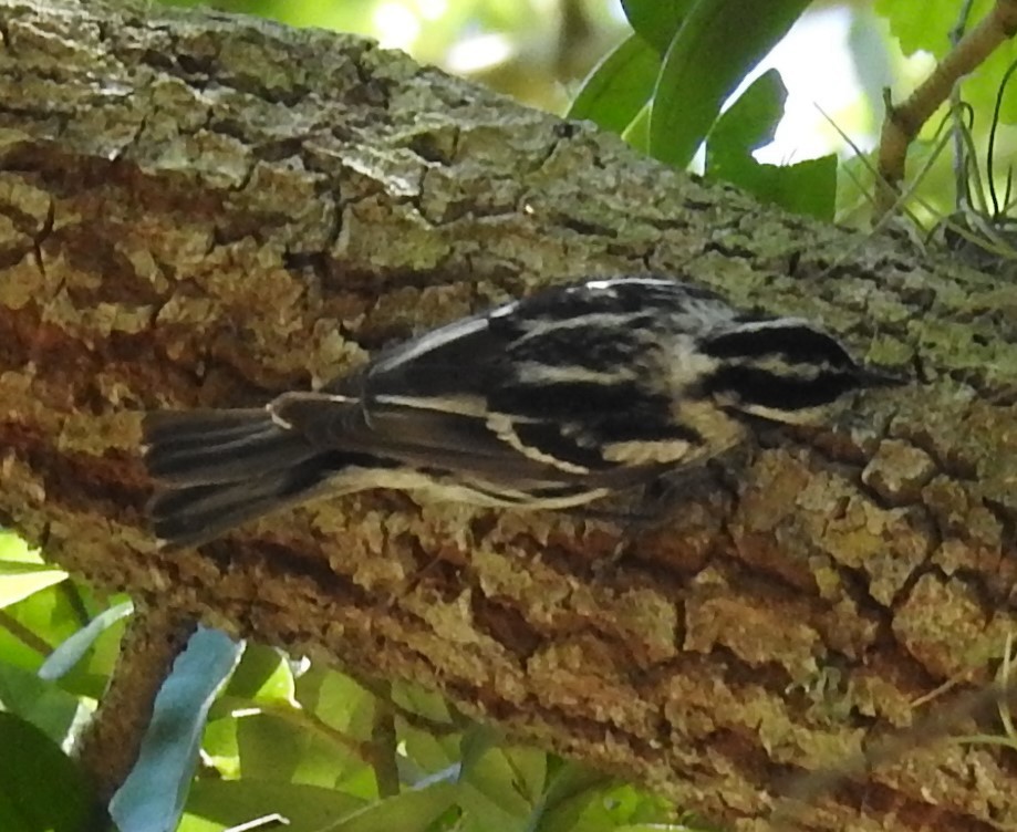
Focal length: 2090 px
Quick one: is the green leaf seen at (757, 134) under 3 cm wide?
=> yes
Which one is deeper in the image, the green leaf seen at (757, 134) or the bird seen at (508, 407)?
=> green leaf
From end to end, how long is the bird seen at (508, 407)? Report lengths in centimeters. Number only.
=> 12
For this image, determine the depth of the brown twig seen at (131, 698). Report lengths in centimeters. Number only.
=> 37
